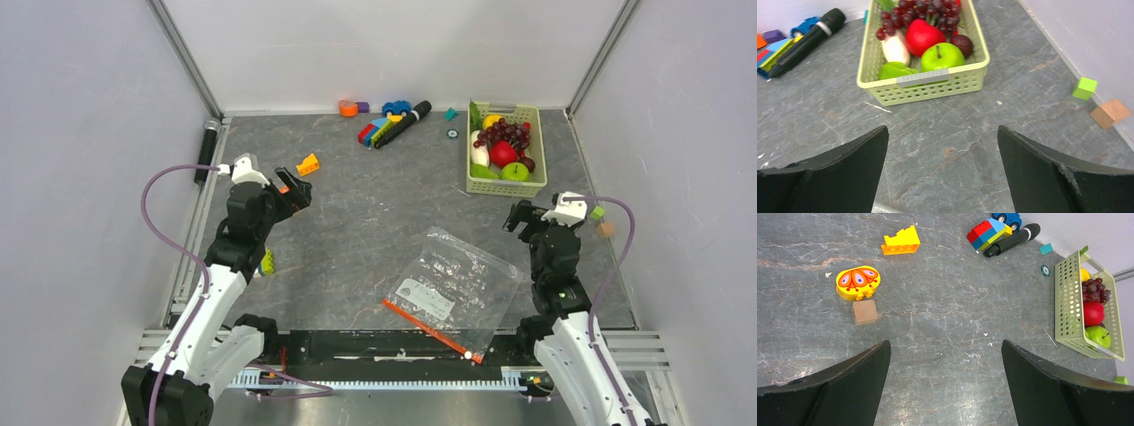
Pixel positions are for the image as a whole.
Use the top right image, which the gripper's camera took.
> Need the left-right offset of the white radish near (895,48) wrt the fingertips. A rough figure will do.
left: 9 cm
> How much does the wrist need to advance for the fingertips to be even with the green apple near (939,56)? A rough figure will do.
19 cm
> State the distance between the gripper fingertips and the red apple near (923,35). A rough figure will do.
25 cm
